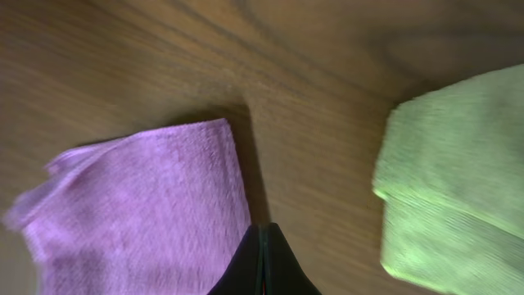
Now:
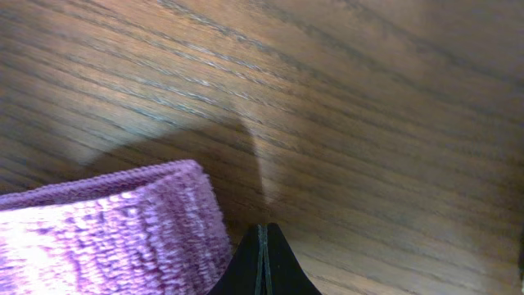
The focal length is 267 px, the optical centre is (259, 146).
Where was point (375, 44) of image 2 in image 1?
[308, 71]
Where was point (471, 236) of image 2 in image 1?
[355, 164]
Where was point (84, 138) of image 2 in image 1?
[167, 110]
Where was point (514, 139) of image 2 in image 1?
[371, 116]
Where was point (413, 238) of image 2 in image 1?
[328, 164]
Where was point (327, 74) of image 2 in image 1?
[287, 84]
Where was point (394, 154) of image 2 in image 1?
[318, 122]
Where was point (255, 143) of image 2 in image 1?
[252, 115]
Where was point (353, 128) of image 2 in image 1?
[298, 109]
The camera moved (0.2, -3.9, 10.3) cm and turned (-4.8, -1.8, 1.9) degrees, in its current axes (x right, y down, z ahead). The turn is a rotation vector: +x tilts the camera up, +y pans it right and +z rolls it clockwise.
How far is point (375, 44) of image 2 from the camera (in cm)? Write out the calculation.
In image 1: (308, 71)
Lens distortion: small
Corrected for the turn = (308, 71) rotated by (4.8, 1.8, -1.9) degrees = (315, 44)
Disparity in x = 315 - 375 = -60 px
Pixels from centre = 315 - 259 = 56 px
Depth = (focal length × move right - pixels from centre × move ahead) / disparity = (267 × 0.2 - 56 × 10.3) / (-60) = (53.4 - 576.8) / (-60) = -523.4 / (-60) = 8.7 cm
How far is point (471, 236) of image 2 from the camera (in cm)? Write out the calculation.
In image 1: (355, 164)
Lens distortion: small
Corrected for the turn = (355, 164) rotated by (4.8, 1.8, -1.9) degrees = (365, 138)
Disparity in x = 365 - 471 = -106 px
Pixels from centre = 365 - 259 = 106 px
Depth = (focal length × move right - pixels from centre × move ahead) / disparity = (267 × 0.2 - 106 × 10.3) / (-106) = (53.4 - 1091.8) / (-106) = -1038.4 / (-106) = 9.8 cm
